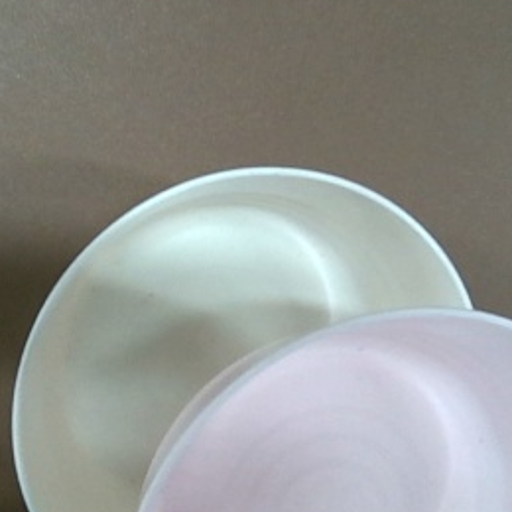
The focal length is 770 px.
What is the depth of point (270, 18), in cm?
21.1
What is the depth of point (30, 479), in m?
0.199
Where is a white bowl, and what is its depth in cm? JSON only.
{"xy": [231, 264], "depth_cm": 21.5}
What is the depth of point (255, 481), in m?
0.192
